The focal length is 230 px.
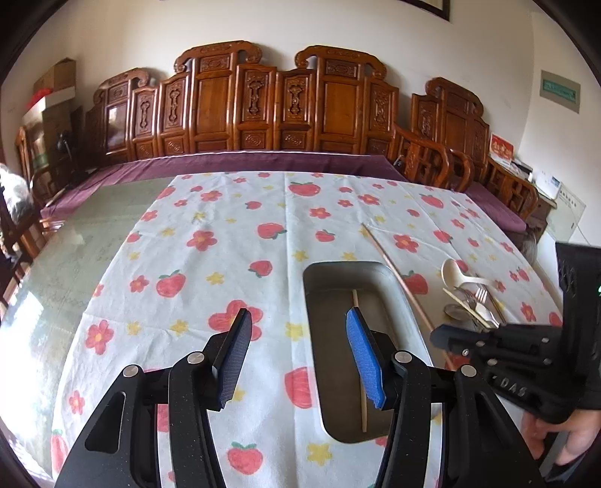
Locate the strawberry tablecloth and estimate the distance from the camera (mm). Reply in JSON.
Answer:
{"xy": [187, 262], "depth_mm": 341}

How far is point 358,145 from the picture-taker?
1.17 m

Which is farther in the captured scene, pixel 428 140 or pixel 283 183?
pixel 428 140

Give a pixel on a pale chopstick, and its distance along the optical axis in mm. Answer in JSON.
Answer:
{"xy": [364, 406], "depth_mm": 201}

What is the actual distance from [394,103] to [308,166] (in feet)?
2.34

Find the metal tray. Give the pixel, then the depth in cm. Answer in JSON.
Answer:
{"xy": [407, 311], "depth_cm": 24.2}

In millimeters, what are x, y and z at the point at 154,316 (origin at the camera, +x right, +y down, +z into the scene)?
(-198, 83, 261)

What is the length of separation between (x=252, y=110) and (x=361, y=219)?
3.235 feet

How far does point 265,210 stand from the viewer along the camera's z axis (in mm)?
468

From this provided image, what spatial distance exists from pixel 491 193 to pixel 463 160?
0.77 meters

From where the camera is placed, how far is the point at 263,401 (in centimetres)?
20.2

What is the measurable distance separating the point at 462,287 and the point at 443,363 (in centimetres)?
17.3

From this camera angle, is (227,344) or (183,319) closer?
(227,344)

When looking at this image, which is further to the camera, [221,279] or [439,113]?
[439,113]

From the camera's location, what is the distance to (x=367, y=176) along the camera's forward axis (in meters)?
0.93

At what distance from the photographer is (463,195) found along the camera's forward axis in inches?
26.75

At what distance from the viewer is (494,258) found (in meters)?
0.41

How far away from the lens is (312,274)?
0.29 metres

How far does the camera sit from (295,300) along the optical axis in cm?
30.5

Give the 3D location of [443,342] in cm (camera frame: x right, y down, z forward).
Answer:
(12.1, 7.4, 15.9)
